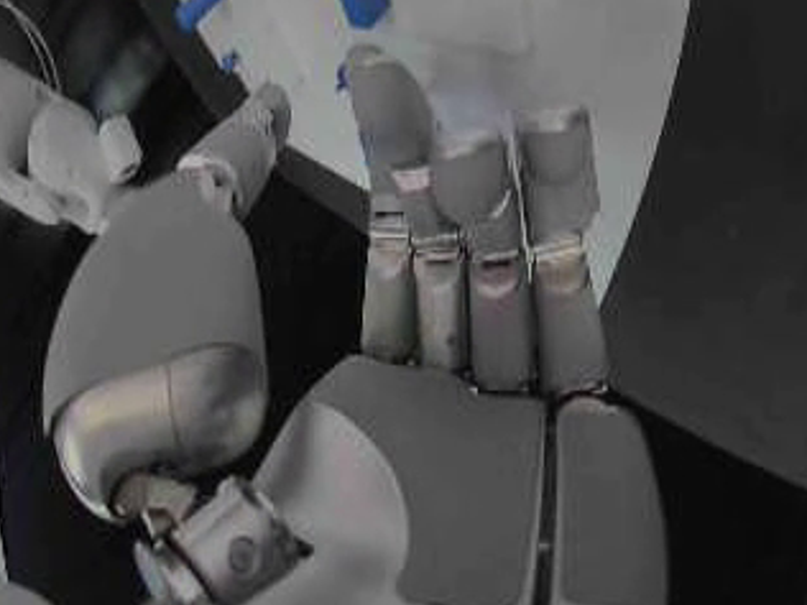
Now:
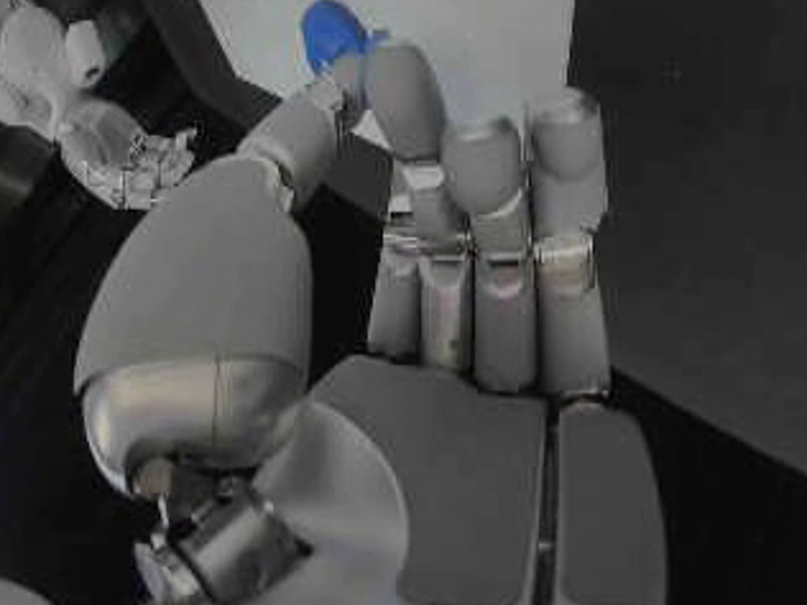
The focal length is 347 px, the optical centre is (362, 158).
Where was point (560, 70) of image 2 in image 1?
[628, 213]
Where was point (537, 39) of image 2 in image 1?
[610, 189]
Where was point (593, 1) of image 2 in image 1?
[667, 165]
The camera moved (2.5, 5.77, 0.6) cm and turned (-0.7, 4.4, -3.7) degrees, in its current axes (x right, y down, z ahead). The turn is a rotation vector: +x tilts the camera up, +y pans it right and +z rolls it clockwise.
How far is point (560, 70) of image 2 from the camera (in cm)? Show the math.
Match in image 1: (628, 213)
Lens distortion: too large to triangulate
Estimated depth ≈ 13.7 cm
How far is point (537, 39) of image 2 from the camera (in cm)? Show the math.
Match in image 1: (610, 189)
Lens distortion: too large to triangulate
Estimated depth ≈ 13.6 cm
